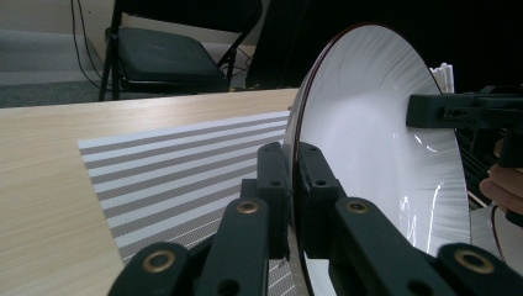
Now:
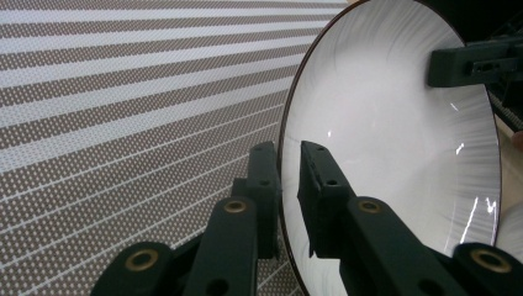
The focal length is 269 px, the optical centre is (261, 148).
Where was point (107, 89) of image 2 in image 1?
[195, 191]
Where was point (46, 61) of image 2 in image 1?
[169, 179]
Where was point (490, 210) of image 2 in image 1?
hidden
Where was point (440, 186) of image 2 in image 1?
hidden
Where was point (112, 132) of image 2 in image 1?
[200, 212]
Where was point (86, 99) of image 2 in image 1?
[187, 196]
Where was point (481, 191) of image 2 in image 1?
hidden
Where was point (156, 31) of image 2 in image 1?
[213, 157]
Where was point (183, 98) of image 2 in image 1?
[229, 192]
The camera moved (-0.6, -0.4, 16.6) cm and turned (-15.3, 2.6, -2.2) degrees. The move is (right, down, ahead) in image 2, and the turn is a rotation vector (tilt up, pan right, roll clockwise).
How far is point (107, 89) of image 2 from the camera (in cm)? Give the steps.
Match in image 1: (195, 191)
Lens distortion: small
With the camera's turn undone = (195, 191) rotated by (15.3, -2.6, 2.2) degrees = (182, 116)
Shift in x = 182 - 107 = 75 px
Pixels from centre = 182 - 261 = -79 px
Depth = (focal length * move right - pixels from centre * move ahead) / shift = (269 * (-0.6) - (-79) * 16.6) / 75 = (-161.4 - (-1311.4)) / 75 = 1150 / 75 = 15.3 cm
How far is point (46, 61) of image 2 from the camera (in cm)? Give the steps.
Match in image 1: (169, 179)
Lens distortion: small
With the camera's turn undone = (169, 179) rotated by (15.3, -2.6, 2.2) degrees = (155, 103)
Shift in x = 155 - 46 = 109 px
Pixels from centre = 155 - 261 = -106 px
Depth = (focal length * move right - pixels from centre * move ahead) / shift = (269 * (-0.6) - (-106) * 16.6) / 109 = (-161.4 - (-1759.6)) / 109 = 1598.2 / 109 = 14.7 cm
